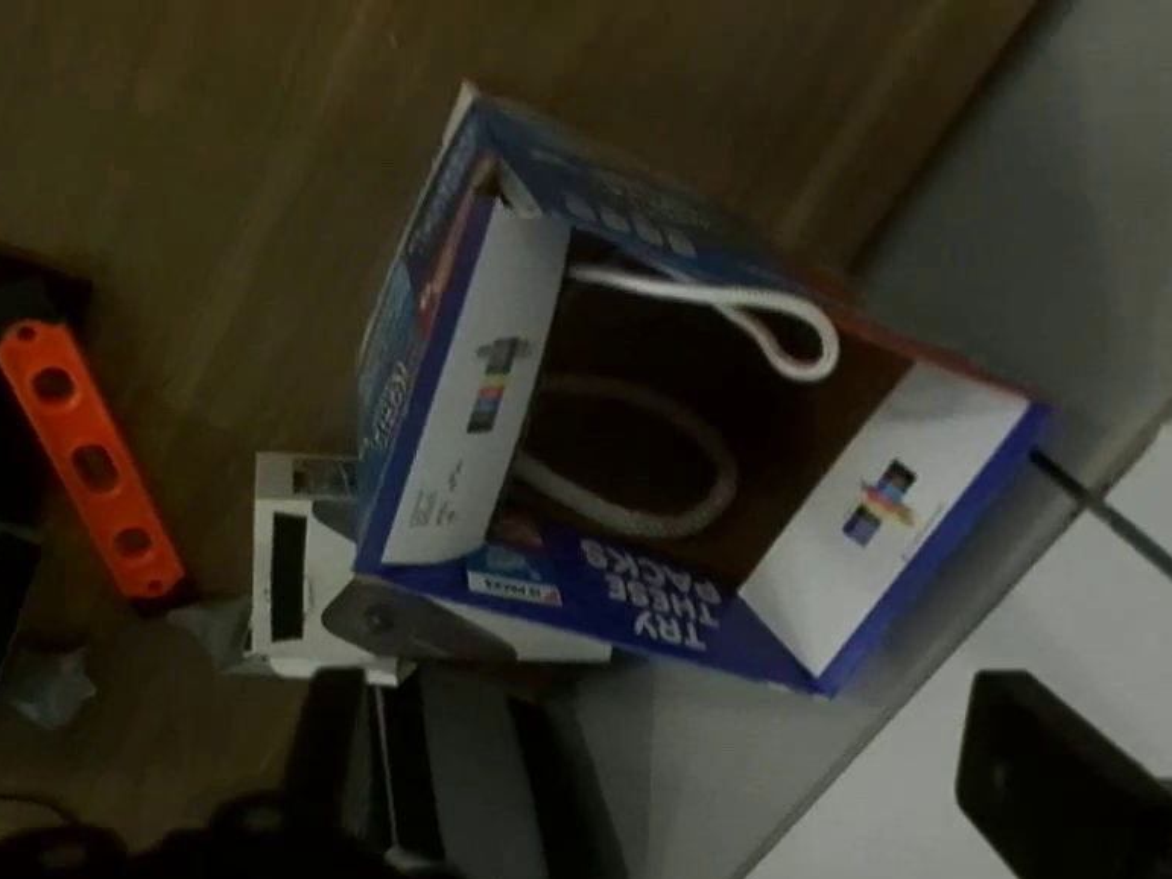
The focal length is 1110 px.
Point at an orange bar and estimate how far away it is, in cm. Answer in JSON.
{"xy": [38, 355], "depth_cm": 60.5}
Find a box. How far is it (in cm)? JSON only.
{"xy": [876, 450], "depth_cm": 52.9}
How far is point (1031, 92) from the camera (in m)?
0.604
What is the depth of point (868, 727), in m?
0.556
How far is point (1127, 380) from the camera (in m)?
0.486
